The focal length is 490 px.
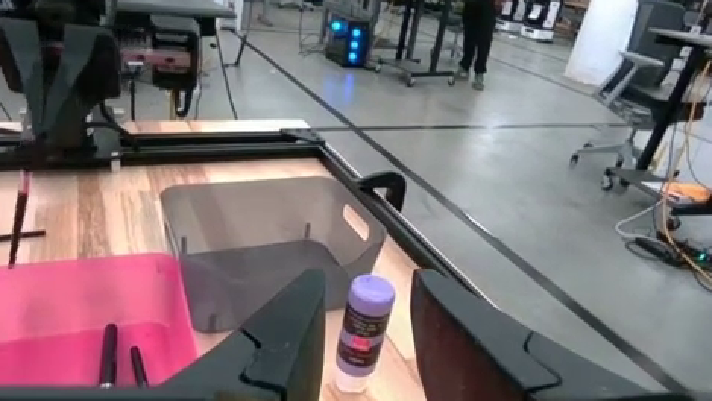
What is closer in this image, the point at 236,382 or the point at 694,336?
the point at 236,382

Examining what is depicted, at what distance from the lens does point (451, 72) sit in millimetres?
5381

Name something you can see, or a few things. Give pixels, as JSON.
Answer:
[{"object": "thin paintbrush", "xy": [20, 217]}]

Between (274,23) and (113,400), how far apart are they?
675.6 cm

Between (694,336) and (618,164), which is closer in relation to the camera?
(694,336)

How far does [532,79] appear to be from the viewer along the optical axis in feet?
19.526

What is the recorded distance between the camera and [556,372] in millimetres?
63

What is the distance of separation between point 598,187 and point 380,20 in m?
3.476

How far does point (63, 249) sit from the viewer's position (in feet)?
1.605

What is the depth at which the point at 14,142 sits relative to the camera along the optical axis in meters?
0.638

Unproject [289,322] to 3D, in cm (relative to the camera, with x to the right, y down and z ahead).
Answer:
(-1.1, 1.9, 7.7)

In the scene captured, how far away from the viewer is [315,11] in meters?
6.734

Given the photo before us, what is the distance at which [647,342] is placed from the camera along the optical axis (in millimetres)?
2012

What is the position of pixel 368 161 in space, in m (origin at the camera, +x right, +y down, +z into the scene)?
(0.070, -0.239, 3.080)

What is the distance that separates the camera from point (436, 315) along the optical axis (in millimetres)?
86

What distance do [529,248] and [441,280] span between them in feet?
8.378

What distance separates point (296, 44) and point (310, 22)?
1.058 metres

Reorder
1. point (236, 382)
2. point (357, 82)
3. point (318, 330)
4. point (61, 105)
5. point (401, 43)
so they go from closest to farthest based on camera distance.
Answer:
point (236, 382), point (318, 330), point (61, 105), point (357, 82), point (401, 43)
